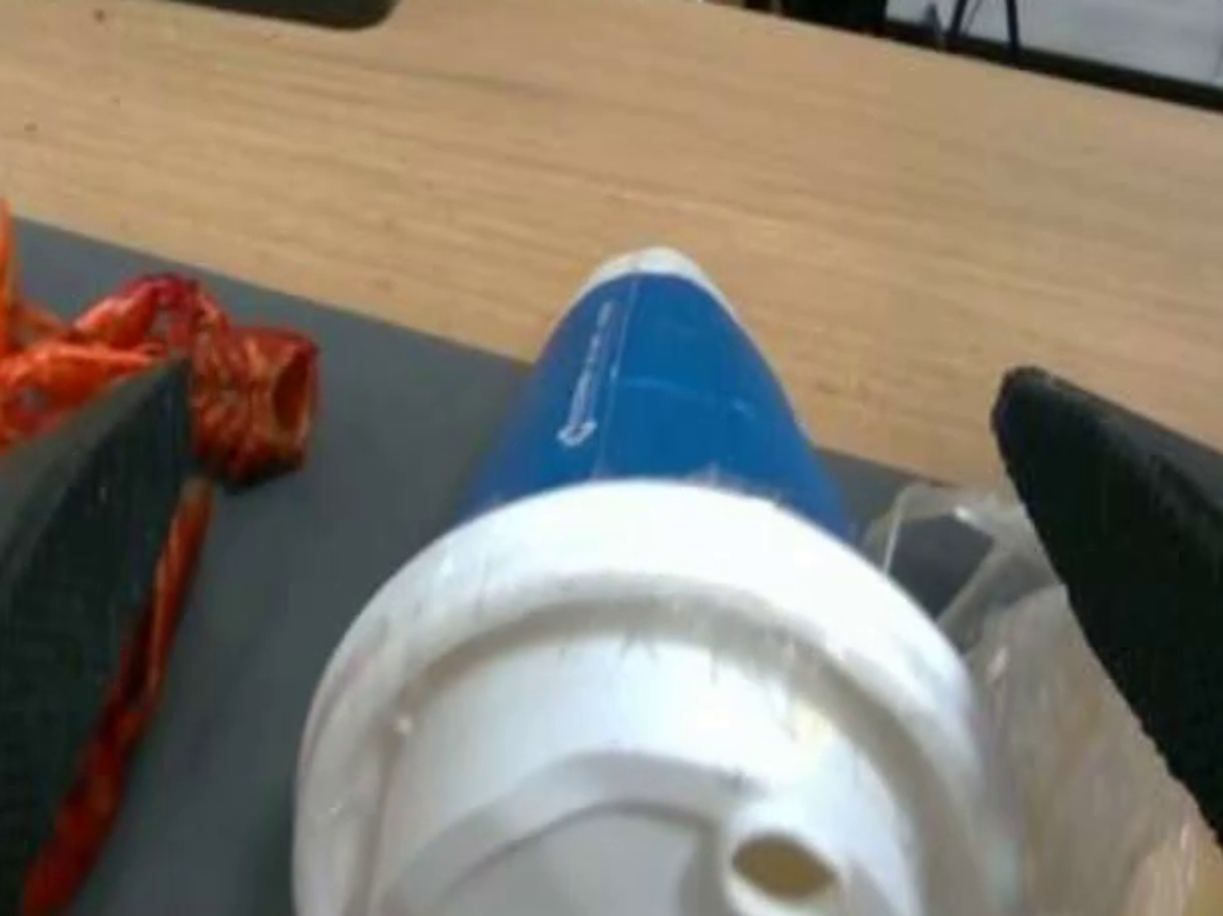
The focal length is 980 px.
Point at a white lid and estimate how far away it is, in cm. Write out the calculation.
Position in the image: (642, 756)
Edges: (303, 744), (979, 744)
Size in the image = 979 - 303 = 676 px
Real size ≈ 7.5 cm
Depth = focal length × real size / size in the image = 980 × 7.5 / 676 = 10.9 cm
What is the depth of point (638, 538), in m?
0.102
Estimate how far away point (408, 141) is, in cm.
35.3
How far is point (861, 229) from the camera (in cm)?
33.4
